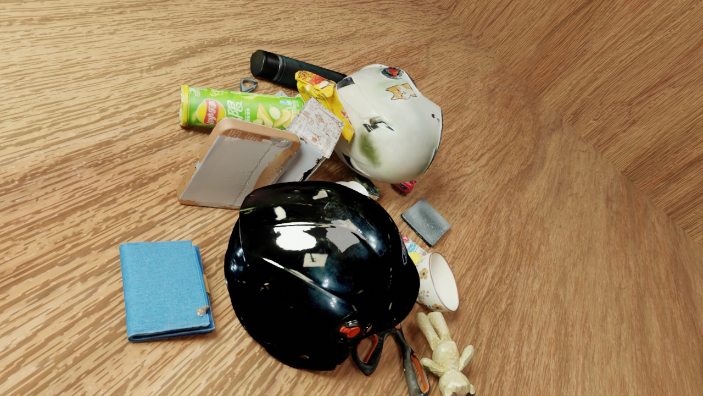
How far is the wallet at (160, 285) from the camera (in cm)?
64.5
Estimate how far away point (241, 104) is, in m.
0.87
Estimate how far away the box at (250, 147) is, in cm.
81.5
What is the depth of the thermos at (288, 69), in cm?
119.3
